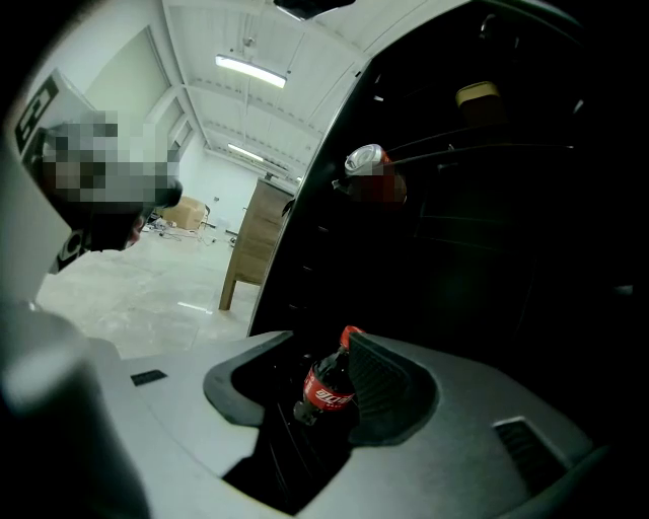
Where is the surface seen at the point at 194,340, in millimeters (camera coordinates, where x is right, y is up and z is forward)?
(-535, -344, 469)

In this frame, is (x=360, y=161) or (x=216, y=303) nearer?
(x=360, y=161)

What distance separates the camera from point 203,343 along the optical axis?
481 mm

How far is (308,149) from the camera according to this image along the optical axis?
11.390 feet

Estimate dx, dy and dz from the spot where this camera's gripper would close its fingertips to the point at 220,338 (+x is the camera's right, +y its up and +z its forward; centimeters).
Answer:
(-45.8, -31.2, 45.3)

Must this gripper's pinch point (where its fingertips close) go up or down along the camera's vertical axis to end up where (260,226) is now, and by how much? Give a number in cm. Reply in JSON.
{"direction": "up", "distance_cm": 21.3}

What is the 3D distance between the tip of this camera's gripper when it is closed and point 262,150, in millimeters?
4934

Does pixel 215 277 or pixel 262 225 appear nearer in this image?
pixel 262 225

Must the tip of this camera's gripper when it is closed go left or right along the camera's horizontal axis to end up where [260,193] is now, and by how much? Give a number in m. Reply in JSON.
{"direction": "left", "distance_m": 0.342}

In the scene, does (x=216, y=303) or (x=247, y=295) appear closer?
(x=216, y=303)

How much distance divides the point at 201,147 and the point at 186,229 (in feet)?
9.926

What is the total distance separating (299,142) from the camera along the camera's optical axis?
3265 mm

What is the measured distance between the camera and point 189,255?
132.7cm

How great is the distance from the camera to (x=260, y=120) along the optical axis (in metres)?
2.644

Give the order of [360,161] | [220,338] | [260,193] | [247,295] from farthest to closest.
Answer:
[247,295]
[260,193]
[220,338]
[360,161]

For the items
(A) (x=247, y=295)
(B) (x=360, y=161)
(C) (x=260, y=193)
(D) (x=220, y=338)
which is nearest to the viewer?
(B) (x=360, y=161)

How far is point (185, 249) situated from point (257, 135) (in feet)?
11.717

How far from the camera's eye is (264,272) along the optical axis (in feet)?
2.823

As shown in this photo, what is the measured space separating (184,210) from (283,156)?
299.3cm

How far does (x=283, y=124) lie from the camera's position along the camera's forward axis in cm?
271.0

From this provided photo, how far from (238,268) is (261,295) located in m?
0.671

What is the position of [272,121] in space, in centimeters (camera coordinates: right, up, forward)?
(-116.7, 295.9, 264.9)

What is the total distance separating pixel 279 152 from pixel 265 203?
4196 millimetres

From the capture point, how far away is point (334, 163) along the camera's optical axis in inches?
9.44

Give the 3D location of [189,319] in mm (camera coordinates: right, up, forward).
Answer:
(-649, -306, 561)

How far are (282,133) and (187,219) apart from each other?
9.336ft

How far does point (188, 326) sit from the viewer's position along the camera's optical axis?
0.517m
